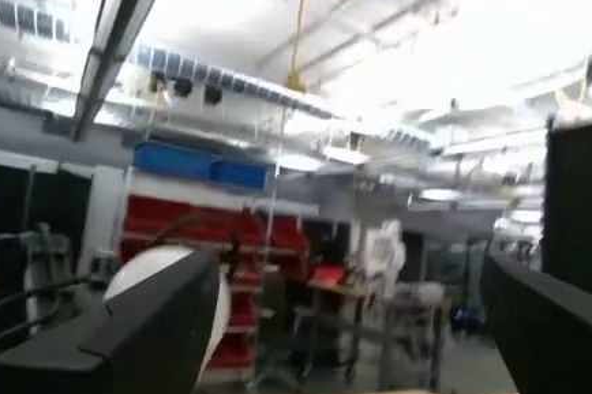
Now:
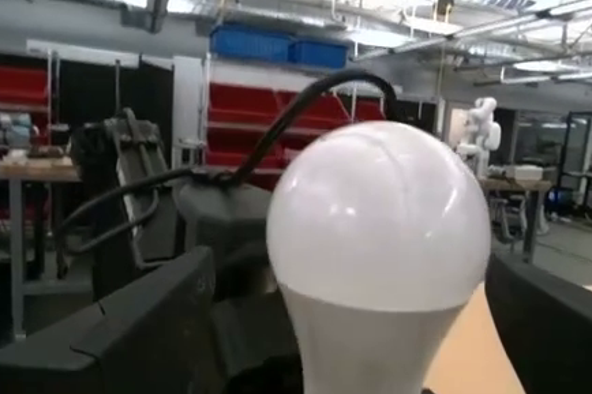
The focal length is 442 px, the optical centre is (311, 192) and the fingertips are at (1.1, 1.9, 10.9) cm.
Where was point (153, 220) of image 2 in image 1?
[52, 321]
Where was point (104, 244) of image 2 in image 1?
[7, 342]
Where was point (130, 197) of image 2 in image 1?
[34, 299]
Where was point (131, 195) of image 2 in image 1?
[35, 298]
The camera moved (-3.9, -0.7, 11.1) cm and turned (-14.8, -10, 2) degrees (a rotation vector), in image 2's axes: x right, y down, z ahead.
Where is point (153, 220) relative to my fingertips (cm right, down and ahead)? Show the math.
Match in image 1: (52, 321)
Lens distortion: small, but the point shifts too little to triangulate reliably
Estimated depth ≈ 30.0 cm
Right of the camera = (x - centre x) · depth / focal length = (153 - 311) · 30.0 / 442 = -10.7 cm
Down from the camera = (y - centre y) · depth / focal length = (220 - 192) · 30.0 / 442 = 1.9 cm
From the fingertips = (right, down, depth) - fingertips = (-10.7, 1.9, 30.0) - (1.1, 1.9, 10.9) = (-11.8, 0.0, 19.1) cm
Is that point where the fingertips would close? no
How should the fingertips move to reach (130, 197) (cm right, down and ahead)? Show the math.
Match in image 1: (34, 299)
Lens distortion: small, but the point shifts too little to triangulate reliably
Estimated depth ≈ 30.5 cm
Right of the camera = (x - centre x) · depth / focal length = (130 - 311) · 30.5 / 442 = -12.5 cm
Down from the camera = (y - centre y) · depth / focal length = (197 - 192) · 30.5 / 442 = 0.3 cm
From the fingertips = (right, down, depth) - fingertips = (-12.5, 0.3, 30.5) - (1.1, 1.9, 10.9) = (-13.6, -1.6, 19.6) cm
Is that point where the fingertips would close? no
